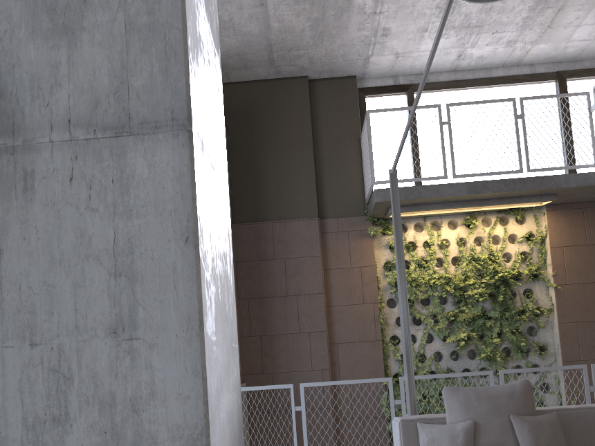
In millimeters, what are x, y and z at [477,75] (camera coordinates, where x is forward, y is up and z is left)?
(8909, 2023, -2489)

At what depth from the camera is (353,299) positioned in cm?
808

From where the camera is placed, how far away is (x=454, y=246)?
8.36 m

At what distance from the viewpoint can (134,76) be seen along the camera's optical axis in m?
1.12

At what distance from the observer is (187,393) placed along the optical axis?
3.26ft

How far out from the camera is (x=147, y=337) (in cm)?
101

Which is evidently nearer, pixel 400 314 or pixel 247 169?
pixel 400 314

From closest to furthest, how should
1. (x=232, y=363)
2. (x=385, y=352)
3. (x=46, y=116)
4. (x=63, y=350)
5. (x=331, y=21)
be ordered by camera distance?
(x=63, y=350) → (x=46, y=116) → (x=232, y=363) → (x=331, y=21) → (x=385, y=352)

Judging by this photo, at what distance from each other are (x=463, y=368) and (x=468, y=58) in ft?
13.6

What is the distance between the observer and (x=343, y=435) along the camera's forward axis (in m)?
7.67

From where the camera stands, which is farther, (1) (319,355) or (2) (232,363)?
(1) (319,355)

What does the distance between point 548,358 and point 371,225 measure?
294cm

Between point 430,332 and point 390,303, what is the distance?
682 millimetres

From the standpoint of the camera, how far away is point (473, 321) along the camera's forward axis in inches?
318

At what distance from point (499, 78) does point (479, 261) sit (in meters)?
2.59

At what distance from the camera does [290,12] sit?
723 centimetres

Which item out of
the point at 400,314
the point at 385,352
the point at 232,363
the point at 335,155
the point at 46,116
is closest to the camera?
the point at 46,116

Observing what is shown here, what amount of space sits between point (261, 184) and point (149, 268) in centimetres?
735

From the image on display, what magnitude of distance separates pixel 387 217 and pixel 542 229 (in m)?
2.15

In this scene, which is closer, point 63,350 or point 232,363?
point 63,350

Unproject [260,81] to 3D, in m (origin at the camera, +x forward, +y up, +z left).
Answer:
(8.70, 1.92, 0.51)

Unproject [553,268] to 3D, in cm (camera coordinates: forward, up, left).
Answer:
(808, -61, -336)

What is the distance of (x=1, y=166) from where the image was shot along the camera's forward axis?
1092mm
